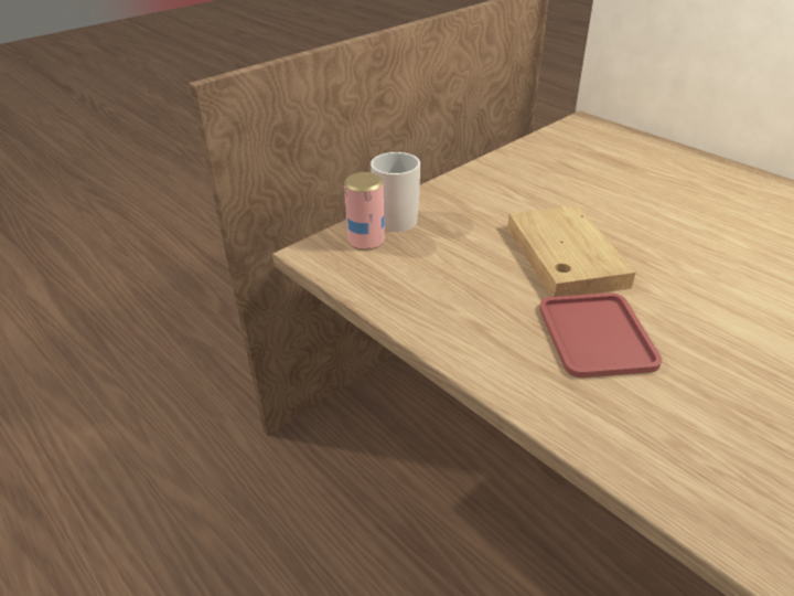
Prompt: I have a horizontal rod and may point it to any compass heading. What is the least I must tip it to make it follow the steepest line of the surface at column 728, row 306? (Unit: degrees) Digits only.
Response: 0

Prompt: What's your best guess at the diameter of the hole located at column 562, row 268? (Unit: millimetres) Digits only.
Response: 26

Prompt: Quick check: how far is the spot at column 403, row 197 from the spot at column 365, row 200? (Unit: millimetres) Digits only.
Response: 90

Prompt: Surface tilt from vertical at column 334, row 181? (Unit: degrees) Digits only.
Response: 0

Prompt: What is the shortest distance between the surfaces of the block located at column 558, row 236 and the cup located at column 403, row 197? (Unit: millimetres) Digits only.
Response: 165

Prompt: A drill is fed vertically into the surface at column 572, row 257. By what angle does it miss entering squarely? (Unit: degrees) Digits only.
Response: 0

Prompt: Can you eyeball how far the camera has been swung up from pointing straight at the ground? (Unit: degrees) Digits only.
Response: 52

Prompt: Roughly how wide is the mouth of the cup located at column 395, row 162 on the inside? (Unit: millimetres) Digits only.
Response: 81

